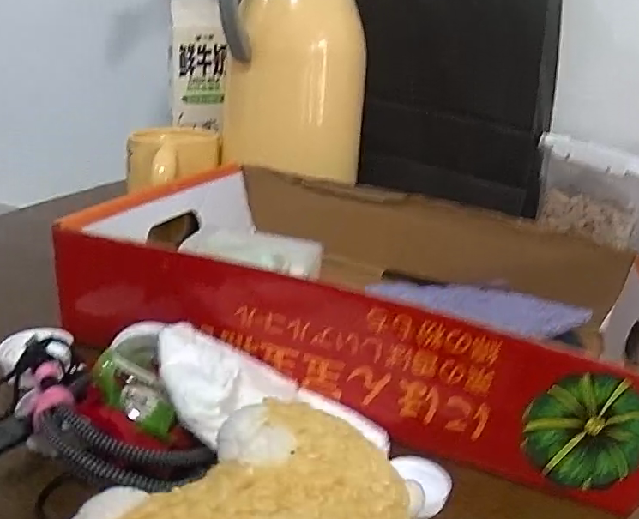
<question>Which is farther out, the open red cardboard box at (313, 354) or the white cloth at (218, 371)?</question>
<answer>open red cardboard box</answer>
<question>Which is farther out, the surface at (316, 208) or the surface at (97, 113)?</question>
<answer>surface at (97, 113)</answer>
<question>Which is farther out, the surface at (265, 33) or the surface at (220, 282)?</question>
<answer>surface at (265, 33)</answer>
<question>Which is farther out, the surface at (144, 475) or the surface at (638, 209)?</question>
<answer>surface at (638, 209)</answer>
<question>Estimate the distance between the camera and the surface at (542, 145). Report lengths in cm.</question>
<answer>61.6</answer>
